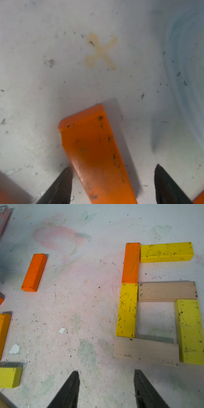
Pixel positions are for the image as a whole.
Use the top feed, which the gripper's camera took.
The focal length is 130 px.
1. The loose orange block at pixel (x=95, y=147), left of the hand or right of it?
left
